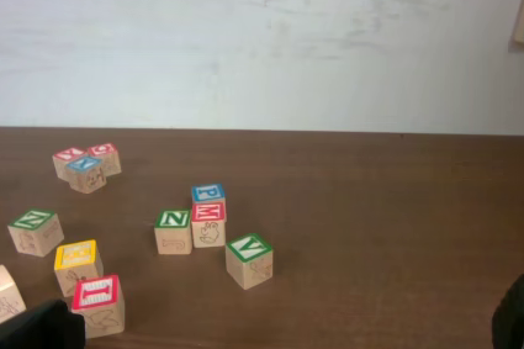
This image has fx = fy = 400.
> Which direction, right or left, gets the ladybug-marked cube at x=248, y=252 over to the blue-lettered cube at x=86, y=176?
Left.
> With the gripper fingers opening to 0.09 m, is the blue-lettered cube at x=86, y=176 too wide to fit between them? Write 1 for yes and 0 for no.
0
> On the screen, to get to the blue-lettered cube at x=86, y=176, which vertical direction does the ladybug-marked cube at x=248, y=252 need to take?
Up.
